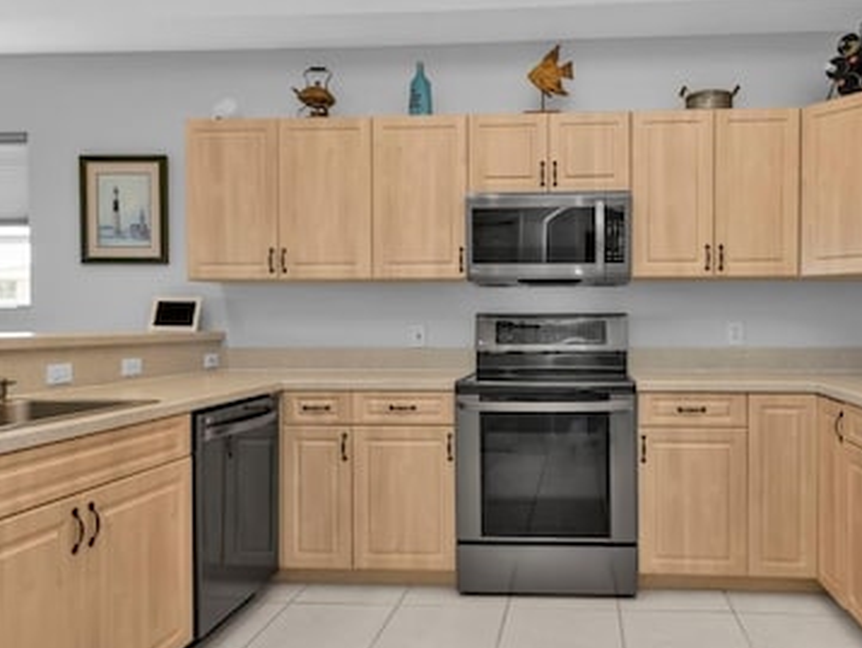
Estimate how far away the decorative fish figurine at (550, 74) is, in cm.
355.7
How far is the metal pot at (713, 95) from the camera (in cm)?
340.8
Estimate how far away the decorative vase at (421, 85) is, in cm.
360.4
